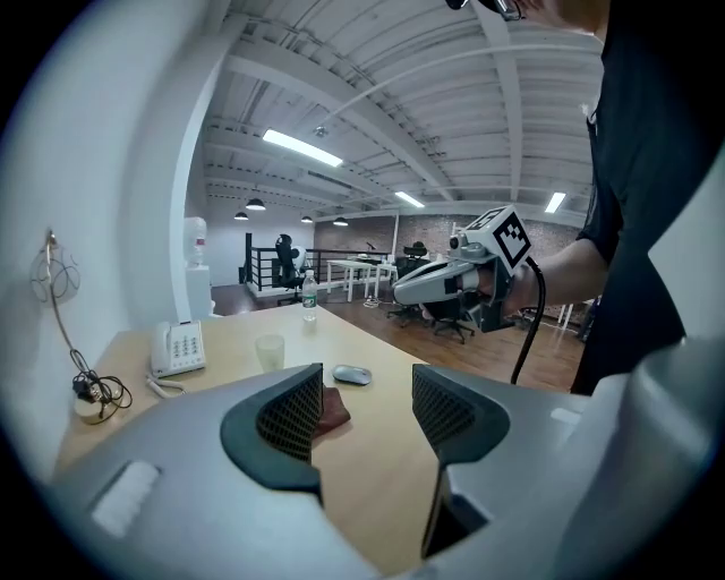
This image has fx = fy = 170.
What's the camera depth reading for point (509, 193)? Measure in meters.
Answer: 3.14
How much distance separates the camera from point (361, 150)? Measure in meters.
Answer: 2.78
Depth-wise, point (368, 314) or point (432, 348): which comes first?
Answer: point (432, 348)
Of point (426, 178) and point (218, 187), which one is farther from the camera?
Answer: point (218, 187)
distance point (318, 239) and point (509, 193)
Measure in meters.
Answer: 5.88
